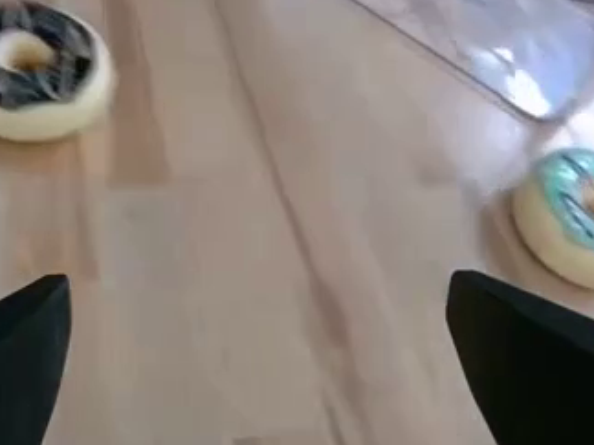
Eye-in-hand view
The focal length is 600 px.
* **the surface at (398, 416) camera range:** 27.6cm
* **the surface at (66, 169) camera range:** 28.8cm
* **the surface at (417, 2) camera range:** 40.2cm
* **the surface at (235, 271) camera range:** 28.8cm
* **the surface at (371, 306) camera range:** 30.1cm
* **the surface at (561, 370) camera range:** 8.4cm
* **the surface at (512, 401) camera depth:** 9.5cm
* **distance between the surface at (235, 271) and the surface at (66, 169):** 9.9cm
